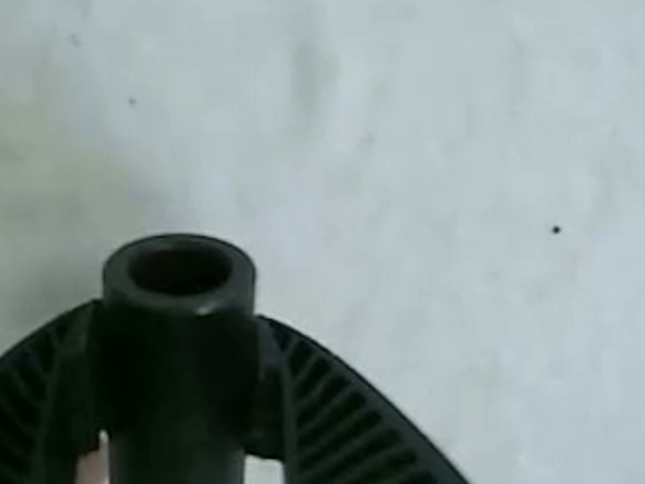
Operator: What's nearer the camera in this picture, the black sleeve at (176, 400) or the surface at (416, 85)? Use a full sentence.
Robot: For the black sleeve at (176, 400) versus the surface at (416, 85), closer to the camera is the black sleeve at (176, 400).
